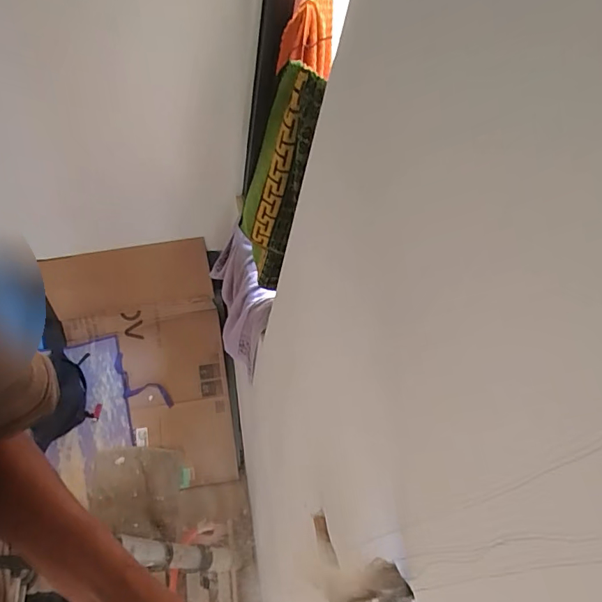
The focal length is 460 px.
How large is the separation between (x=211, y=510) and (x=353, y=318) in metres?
1.27

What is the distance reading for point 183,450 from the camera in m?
1.99

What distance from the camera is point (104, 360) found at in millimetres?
2105

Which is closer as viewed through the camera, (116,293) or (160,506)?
(160,506)

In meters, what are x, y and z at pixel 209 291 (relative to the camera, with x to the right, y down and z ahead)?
(-0.450, -0.042, 2.181)

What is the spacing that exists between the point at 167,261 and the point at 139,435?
0.81m

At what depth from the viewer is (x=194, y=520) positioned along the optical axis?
1.91 m

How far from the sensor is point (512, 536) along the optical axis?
383mm

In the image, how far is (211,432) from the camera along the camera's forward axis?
203.6 cm

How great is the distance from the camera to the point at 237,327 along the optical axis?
5.326ft

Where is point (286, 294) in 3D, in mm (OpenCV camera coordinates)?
(-46, -16, 1311)

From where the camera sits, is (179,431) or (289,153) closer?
(289,153)

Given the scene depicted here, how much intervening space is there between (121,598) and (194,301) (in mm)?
1894

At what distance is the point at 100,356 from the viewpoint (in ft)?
6.88

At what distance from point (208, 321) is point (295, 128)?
54.59 inches

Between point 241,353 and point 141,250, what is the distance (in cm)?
80.3

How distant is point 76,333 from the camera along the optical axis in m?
2.16

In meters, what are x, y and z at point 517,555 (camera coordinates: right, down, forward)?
(0.168, 0.201, 0.382)

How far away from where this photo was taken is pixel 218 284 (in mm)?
2139

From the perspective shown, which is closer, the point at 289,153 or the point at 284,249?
the point at 289,153

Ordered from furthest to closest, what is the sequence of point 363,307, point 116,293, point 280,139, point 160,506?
point 116,293, point 160,506, point 363,307, point 280,139

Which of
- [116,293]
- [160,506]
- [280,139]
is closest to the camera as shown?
[280,139]

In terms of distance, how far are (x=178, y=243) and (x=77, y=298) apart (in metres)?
0.60
